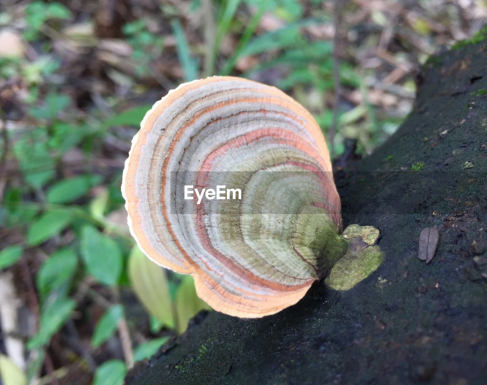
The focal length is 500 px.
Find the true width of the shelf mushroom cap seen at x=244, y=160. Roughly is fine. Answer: 0.07 metres.
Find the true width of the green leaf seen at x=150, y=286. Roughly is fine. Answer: 0.02 metres.
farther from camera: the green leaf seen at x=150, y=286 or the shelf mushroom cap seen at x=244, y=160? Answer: The green leaf.
